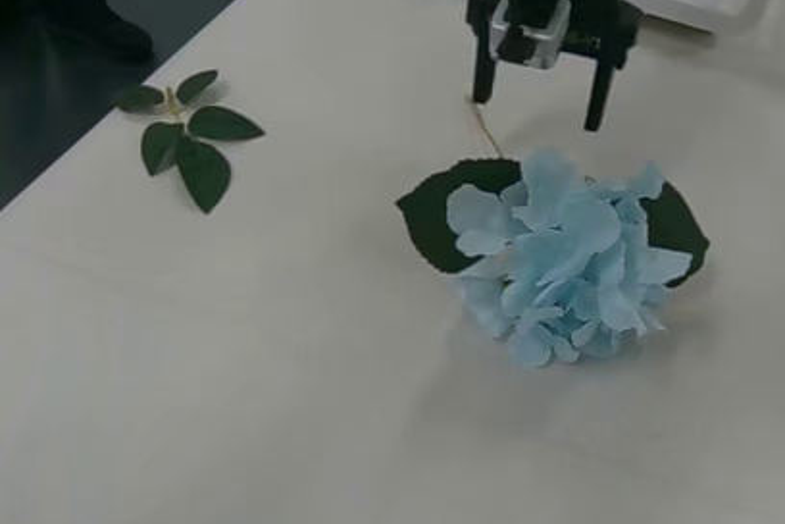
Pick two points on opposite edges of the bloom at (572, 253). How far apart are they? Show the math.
Physical size ≈ 12.2 cm
Edges: (462, 294), (647, 227)
Size in pixels = √((647 - 462)² + (294 - 227)²) = 197 px
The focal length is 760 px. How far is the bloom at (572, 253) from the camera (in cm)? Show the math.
Distance from the camera = focal length · physical size / size in pixels = 760 · 12.2 / 197 = 47.1 cm
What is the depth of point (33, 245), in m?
0.512
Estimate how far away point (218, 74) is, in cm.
64.5
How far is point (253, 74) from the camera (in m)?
0.651
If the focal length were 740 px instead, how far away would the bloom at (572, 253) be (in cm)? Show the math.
Distance from the camera = focal length · physical size / size in pixels = 740 · 12.2 / 197 = 45.8 cm
